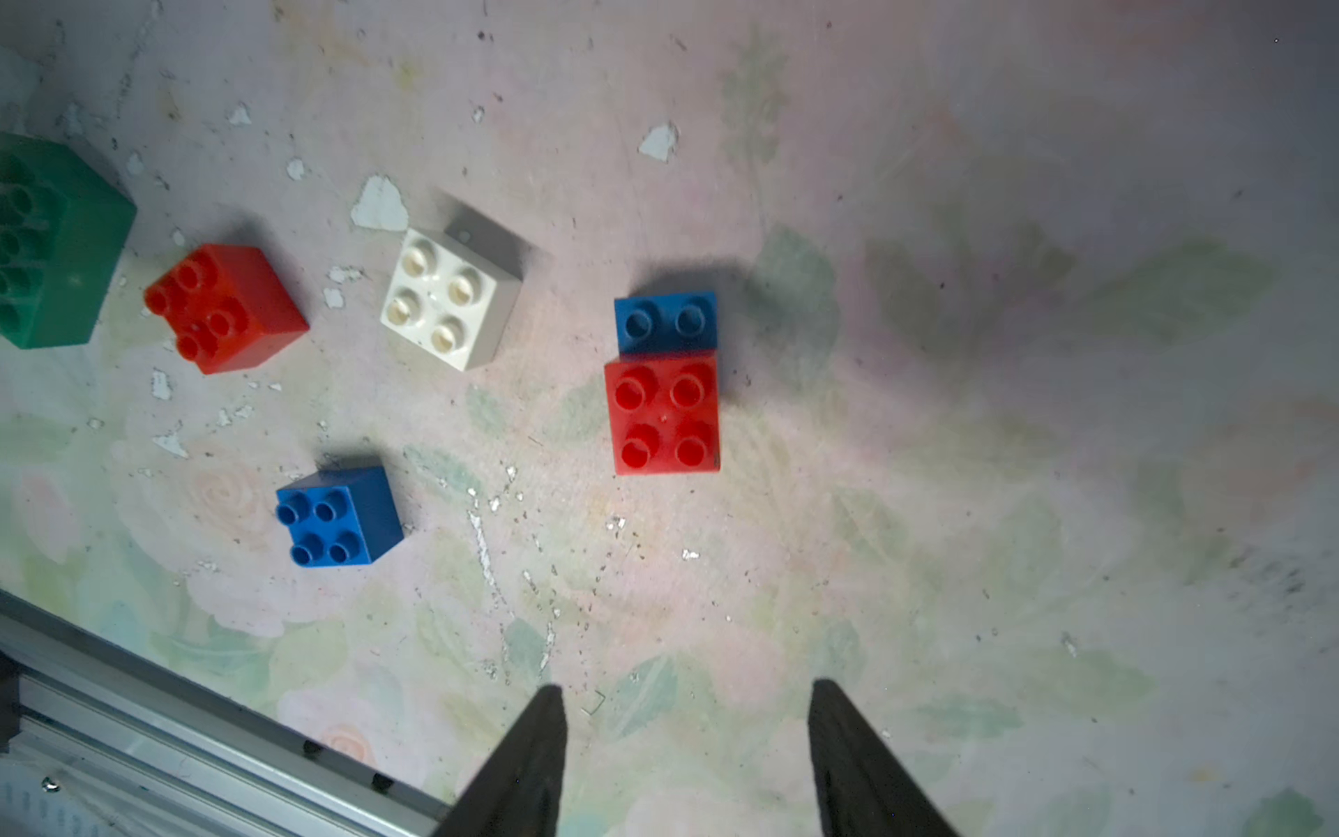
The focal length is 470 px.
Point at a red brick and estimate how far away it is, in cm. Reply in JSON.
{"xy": [665, 413], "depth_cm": 13.6}
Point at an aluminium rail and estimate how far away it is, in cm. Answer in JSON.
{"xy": [182, 718], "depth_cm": 25.3}
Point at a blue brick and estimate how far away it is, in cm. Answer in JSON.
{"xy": [665, 323], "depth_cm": 14.8}
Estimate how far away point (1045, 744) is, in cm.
19.6
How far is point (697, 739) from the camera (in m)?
0.21
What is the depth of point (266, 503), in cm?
20.8
